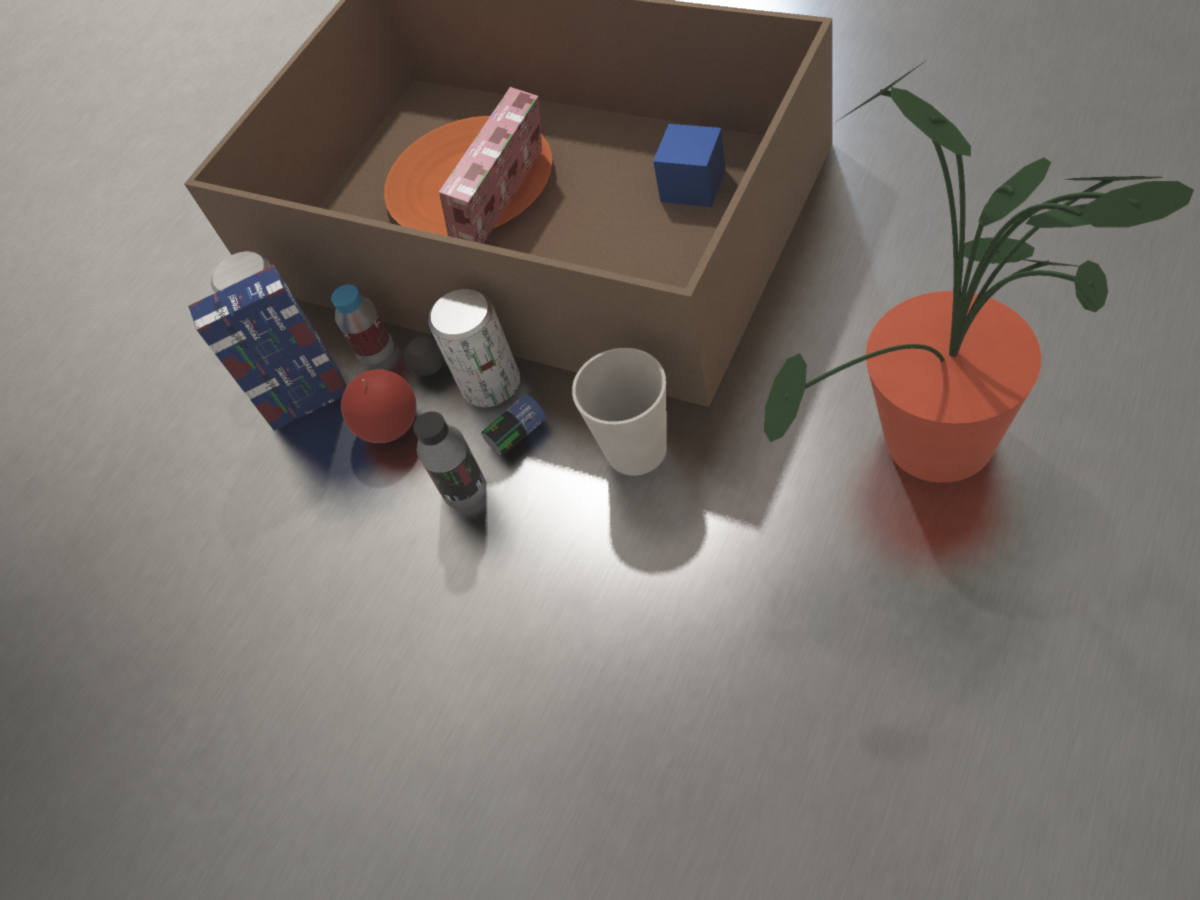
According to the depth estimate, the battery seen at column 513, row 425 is one thousand eighty millimetres from the camera.
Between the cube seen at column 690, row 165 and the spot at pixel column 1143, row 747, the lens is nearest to the spot at pixel column 1143, row 747.
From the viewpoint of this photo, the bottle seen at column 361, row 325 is one thousand one hundred forty-eight millimetres away.
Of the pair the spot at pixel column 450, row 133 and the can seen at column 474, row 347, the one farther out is the spot at pixel column 450, row 133.
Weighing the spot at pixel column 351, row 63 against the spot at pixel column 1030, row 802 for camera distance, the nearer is the spot at pixel column 1030, row 802.
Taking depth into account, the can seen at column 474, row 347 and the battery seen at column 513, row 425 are eighty-nine millimetres apart.
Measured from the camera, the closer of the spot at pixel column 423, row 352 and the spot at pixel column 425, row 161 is the spot at pixel column 423, row 352.
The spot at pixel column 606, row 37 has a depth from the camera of one thousand two hundred sixty-four millimetres.
